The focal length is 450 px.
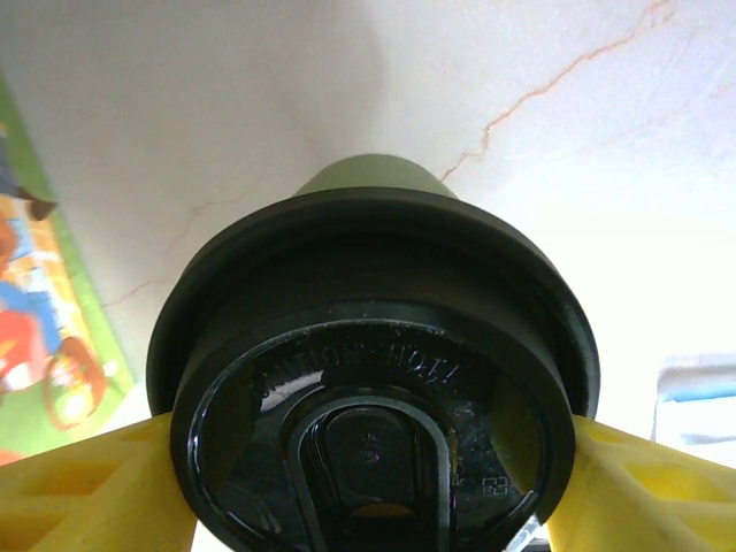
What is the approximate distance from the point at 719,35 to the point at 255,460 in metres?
0.226

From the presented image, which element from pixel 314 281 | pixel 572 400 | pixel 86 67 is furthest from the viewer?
pixel 86 67

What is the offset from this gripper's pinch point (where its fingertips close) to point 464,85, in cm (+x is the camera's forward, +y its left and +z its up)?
(9.3, -3.9, 11.3)

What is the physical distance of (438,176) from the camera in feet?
0.671

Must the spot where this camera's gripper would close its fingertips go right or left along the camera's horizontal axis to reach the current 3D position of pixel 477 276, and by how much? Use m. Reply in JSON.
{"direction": "right", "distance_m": 0.018}

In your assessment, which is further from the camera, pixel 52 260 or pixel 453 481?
pixel 52 260

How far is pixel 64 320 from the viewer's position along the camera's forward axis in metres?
0.214

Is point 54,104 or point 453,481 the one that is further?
point 54,104

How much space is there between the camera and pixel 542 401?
74mm

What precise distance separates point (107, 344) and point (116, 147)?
0.107m

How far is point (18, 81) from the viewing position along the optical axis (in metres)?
0.191

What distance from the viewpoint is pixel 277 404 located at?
0.261ft

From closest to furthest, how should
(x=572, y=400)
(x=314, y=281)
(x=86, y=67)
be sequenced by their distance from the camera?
(x=314, y=281), (x=572, y=400), (x=86, y=67)

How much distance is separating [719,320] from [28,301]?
0.335 meters

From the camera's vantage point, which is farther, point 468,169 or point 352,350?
point 468,169

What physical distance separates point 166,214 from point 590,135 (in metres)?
0.197

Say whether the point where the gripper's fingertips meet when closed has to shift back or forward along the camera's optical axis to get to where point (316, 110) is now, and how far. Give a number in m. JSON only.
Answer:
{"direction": "forward", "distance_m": 0.100}

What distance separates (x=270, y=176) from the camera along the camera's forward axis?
8.14 inches

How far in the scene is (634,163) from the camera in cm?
20.0

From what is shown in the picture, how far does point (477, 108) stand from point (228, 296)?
151 mm

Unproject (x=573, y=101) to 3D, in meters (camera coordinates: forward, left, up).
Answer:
(0.189, -0.087, 0.073)

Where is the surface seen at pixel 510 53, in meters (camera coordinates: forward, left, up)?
(0.181, -0.058, 0.090)

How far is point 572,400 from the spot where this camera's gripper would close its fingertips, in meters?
0.043

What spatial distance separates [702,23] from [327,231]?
0.625ft

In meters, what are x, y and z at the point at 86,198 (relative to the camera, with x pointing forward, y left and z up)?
(0.214, 0.133, 0.037)

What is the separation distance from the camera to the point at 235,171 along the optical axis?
206mm

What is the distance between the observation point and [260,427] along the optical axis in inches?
3.20
